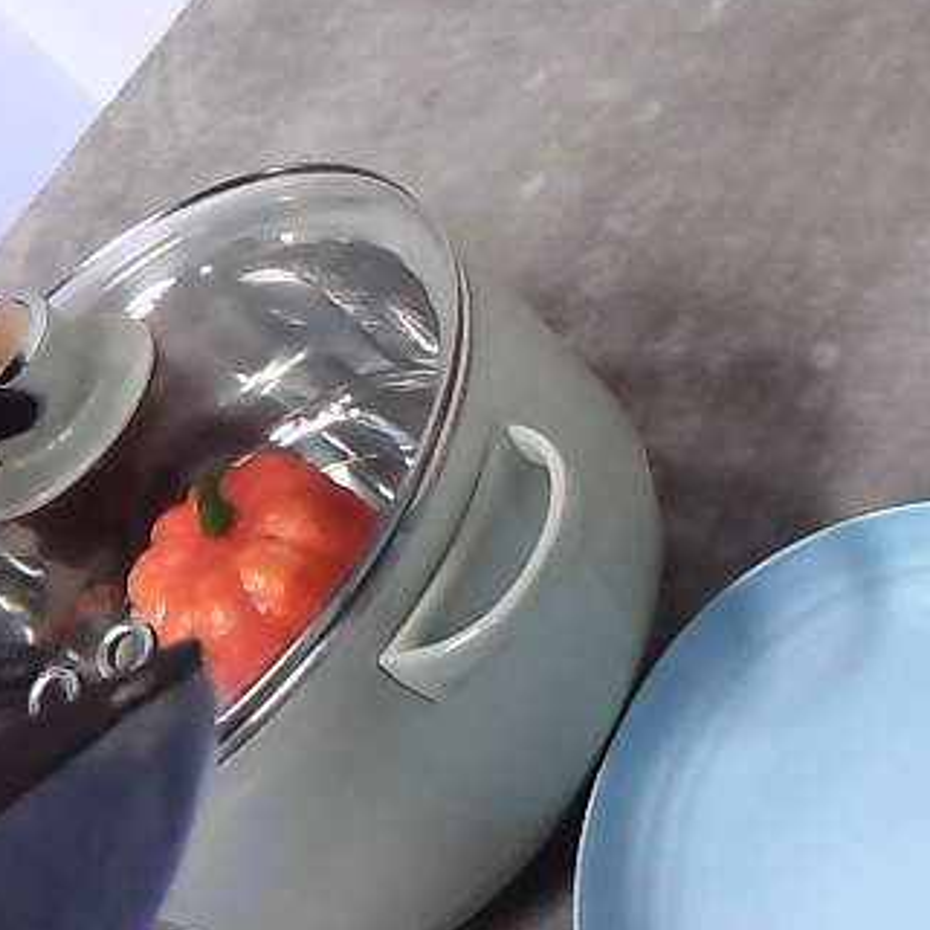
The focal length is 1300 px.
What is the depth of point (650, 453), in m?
0.49
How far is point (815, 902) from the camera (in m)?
0.36
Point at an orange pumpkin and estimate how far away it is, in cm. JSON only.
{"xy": [247, 554], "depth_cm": 40.1}
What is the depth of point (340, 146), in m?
0.74
